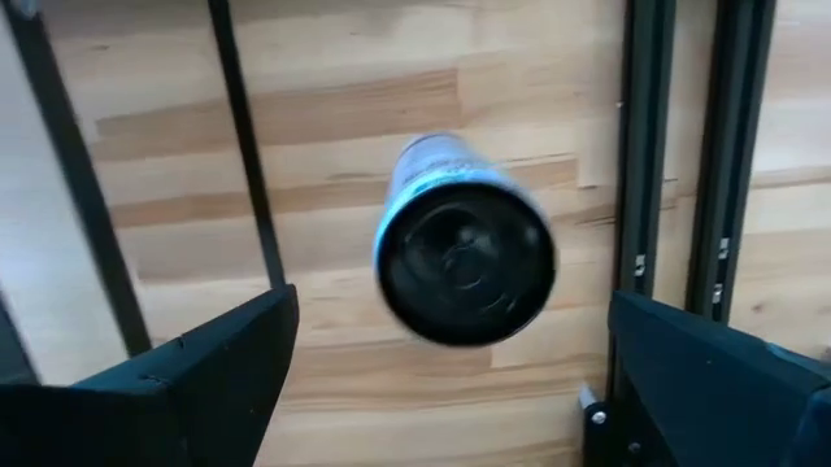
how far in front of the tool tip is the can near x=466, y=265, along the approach 0.021 m
